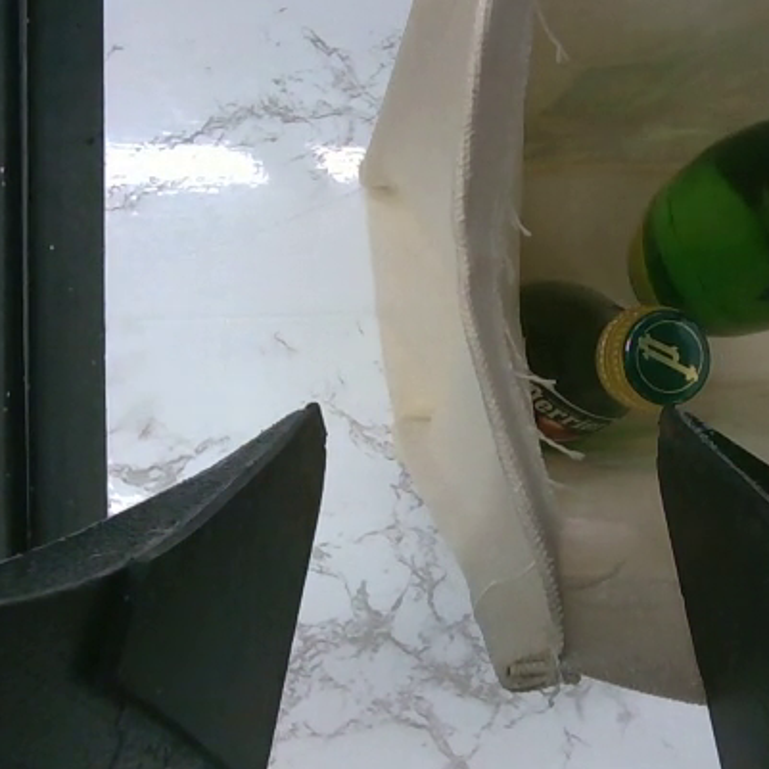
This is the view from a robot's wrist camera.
If this photo were printed on thin paper, held up to a light and viewed from the back, on which side would the bottle cap at <652, 357> be: left or right? Left
Bucketing x into two bins where bin 0 is the right half, which does the bottle cap at <652, 357> fall in, column 0 or column 1? Column 0
